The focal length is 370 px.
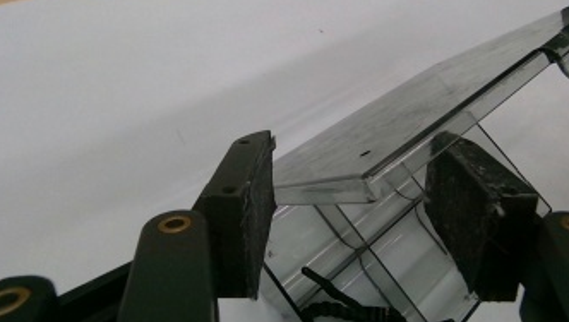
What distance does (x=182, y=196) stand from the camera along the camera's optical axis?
0.231 meters

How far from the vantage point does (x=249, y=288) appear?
84mm

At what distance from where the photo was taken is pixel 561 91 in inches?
14.07

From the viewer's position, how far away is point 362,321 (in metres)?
0.214

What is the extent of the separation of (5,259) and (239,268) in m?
0.176

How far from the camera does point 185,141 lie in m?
0.246

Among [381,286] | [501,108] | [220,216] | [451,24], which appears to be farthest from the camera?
[451,24]

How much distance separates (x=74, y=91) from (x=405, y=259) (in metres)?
0.239

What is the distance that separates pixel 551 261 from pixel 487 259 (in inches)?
0.54

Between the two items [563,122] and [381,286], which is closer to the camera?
[381,286]

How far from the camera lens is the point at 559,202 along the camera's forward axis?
0.299 metres

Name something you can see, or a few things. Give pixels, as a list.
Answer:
- lid (429, 112)

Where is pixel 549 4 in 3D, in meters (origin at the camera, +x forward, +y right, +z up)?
(0.412, 0.314, 0.187)

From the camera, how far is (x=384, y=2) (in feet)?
1.144

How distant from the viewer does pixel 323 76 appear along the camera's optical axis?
0.964 ft

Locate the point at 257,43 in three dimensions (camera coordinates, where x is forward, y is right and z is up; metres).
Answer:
(0.292, -0.020, 0.092)

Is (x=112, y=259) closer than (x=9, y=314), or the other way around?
(x=9, y=314)

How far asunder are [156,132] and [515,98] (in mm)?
319
